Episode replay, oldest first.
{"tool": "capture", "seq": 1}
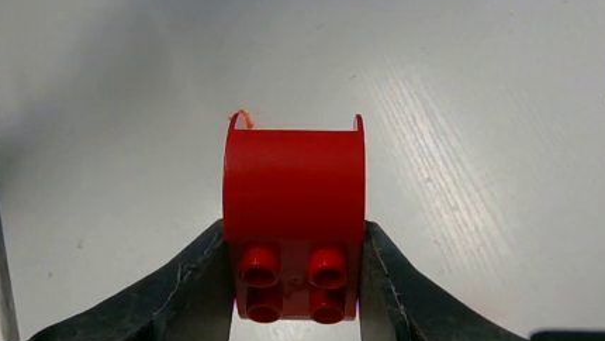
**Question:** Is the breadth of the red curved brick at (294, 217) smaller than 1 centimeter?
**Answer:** No.

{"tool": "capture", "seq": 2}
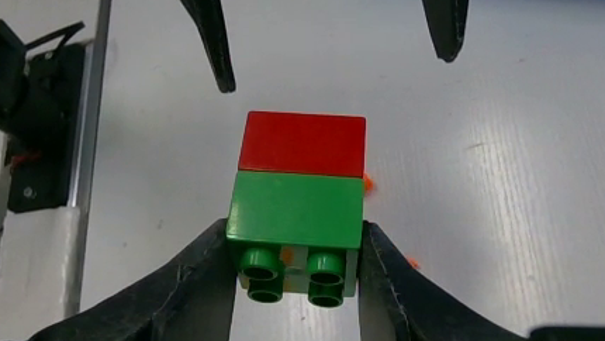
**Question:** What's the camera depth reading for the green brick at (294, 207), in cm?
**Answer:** 13.0 centimeters.

